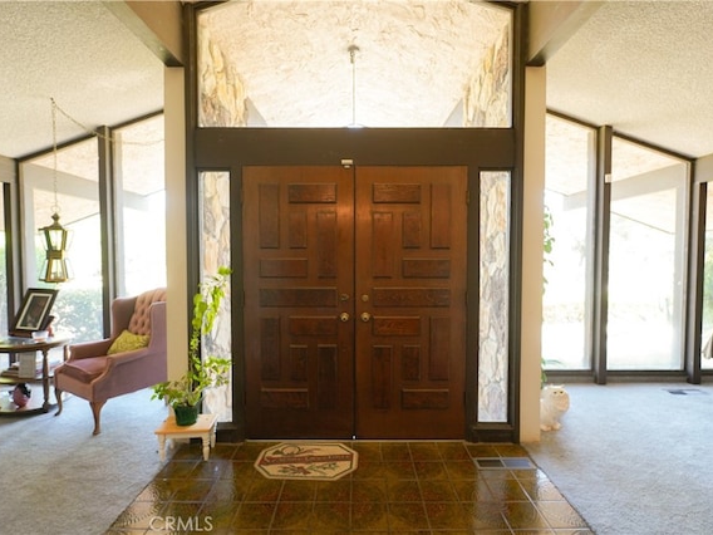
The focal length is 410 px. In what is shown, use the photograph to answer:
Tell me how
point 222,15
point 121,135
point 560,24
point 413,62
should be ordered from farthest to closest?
point 121,135 > point 413,62 > point 222,15 > point 560,24

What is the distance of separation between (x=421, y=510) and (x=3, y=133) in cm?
492

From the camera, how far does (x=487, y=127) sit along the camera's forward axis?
320 cm

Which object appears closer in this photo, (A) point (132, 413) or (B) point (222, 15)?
(B) point (222, 15)

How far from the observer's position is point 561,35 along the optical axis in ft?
8.38

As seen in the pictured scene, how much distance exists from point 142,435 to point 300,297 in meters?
1.68

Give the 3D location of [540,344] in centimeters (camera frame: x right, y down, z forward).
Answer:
(136, 57, 305)

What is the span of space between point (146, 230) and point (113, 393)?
2019mm

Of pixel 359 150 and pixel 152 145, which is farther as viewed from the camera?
pixel 152 145

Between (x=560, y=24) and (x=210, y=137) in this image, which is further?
(x=210, y=137)

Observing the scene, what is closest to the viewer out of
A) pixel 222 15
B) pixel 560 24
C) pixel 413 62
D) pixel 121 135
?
pixel 560 24

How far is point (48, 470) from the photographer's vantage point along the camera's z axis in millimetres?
2707

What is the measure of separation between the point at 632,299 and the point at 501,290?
2419mm

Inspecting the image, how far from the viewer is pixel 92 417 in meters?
3.60

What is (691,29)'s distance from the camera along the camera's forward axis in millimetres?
2774

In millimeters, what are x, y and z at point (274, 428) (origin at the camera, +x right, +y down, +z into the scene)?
(-611, 1199, 3078)

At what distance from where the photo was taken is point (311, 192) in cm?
302

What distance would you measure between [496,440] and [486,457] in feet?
0.83

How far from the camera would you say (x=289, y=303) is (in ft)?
10.0

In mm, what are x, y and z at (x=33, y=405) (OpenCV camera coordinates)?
(-2951, 1255, 3786)

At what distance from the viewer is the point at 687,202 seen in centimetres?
453

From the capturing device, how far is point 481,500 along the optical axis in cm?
236

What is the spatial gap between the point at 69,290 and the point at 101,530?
3.44 meters
